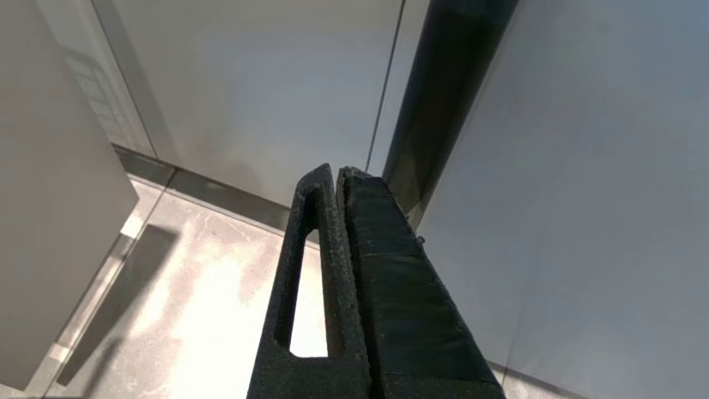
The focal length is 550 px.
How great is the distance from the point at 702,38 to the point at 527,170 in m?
0.144

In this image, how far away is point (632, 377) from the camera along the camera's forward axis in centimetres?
66.9

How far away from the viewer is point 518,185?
42.3 cm

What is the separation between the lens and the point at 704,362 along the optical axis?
57.1cm

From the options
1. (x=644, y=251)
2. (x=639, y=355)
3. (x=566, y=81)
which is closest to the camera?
(x=566, y=81)

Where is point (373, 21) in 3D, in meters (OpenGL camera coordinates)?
(0.014, 0.138, -0.434)

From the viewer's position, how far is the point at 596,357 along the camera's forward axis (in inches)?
25.80

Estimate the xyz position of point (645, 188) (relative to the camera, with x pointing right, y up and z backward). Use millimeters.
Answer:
(187, 7, -380)

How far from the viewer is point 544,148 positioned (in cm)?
37.9

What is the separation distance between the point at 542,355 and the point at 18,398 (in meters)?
0.706

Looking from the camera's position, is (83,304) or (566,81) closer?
(566,81)

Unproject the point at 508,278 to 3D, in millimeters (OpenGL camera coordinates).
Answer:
(149, -77, -559)

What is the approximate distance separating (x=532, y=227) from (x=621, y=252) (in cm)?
6.8

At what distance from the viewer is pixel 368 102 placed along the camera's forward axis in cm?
52.0

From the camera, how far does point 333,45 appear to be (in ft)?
1.540

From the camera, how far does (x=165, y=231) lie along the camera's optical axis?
0.836 m

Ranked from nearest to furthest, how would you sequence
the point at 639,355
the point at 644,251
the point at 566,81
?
the point at 566,81, the point at 644,251, the point at 639,355

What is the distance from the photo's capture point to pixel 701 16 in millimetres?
270

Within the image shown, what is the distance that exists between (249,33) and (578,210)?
1.011 feet

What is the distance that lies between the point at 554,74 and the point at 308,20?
21.1cm

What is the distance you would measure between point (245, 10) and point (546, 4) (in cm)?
26.6

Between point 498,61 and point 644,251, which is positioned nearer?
point 498,61

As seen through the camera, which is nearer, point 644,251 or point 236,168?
point 644,251
